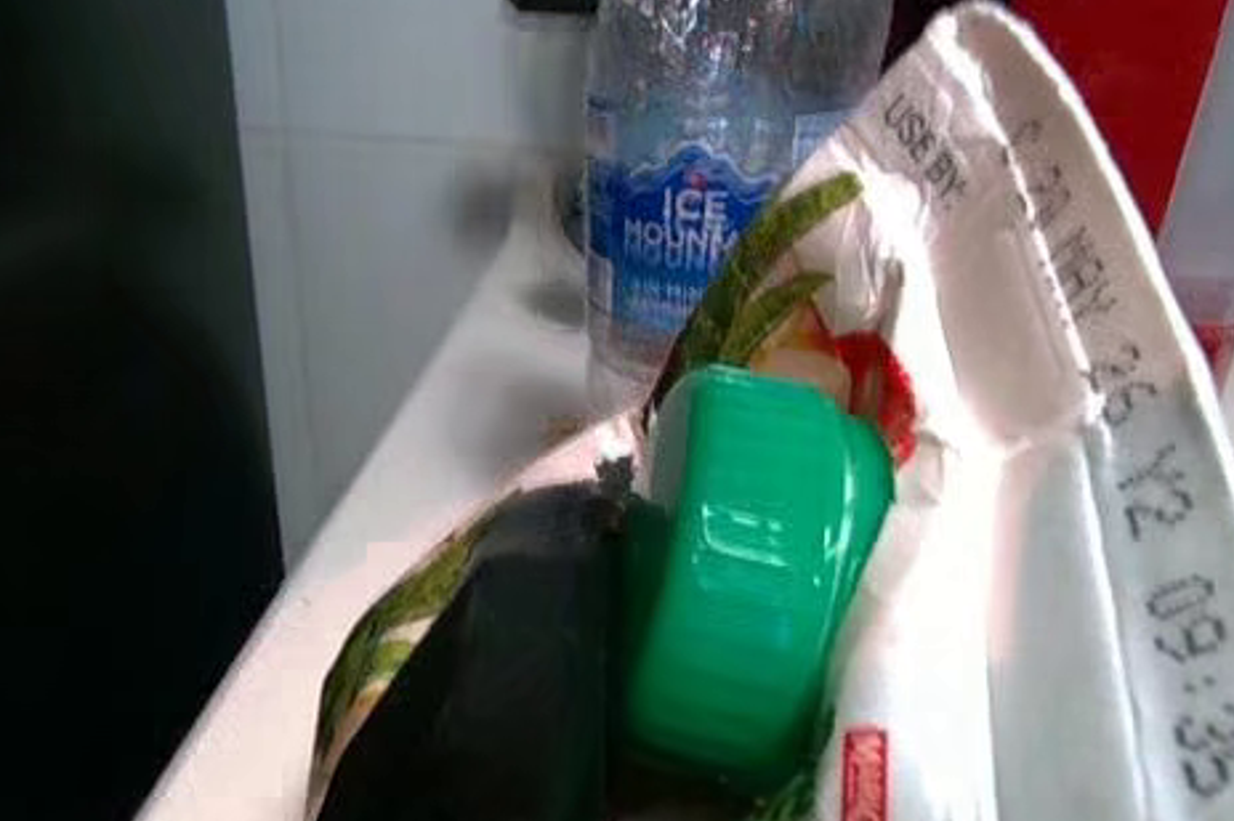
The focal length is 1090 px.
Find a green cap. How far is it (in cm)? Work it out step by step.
Location: (756, 527)
Opposite edges: (680, 765), (797, 383)
Size in the image = √((797 - 680)² + (765 - 383)²) = 400 px
True size ≈ 2.6 cm
Depth = focal length × true size / size in the image = 1090 × 2.6 / 400 = 7.1 cm
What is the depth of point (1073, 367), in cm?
6.9
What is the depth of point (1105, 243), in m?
0.071
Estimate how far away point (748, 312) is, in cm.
9.3
